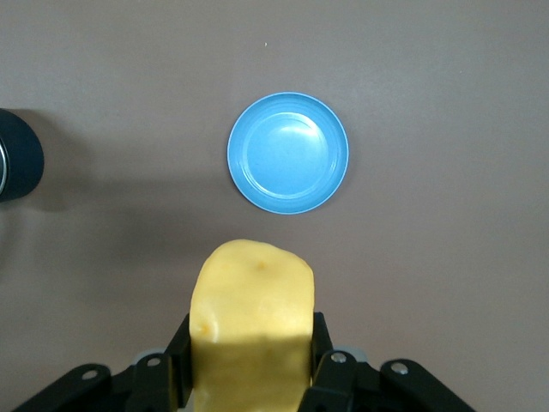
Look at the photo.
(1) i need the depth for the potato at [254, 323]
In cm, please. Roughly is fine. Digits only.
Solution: 13
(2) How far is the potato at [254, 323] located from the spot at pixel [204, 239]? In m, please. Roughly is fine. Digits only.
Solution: 0.49
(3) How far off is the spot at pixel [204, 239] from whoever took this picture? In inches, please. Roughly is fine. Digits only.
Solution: 24
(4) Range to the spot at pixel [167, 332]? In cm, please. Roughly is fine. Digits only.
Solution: 64
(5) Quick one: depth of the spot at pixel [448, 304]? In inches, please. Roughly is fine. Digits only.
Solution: 24
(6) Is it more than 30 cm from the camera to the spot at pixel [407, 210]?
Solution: Yes.
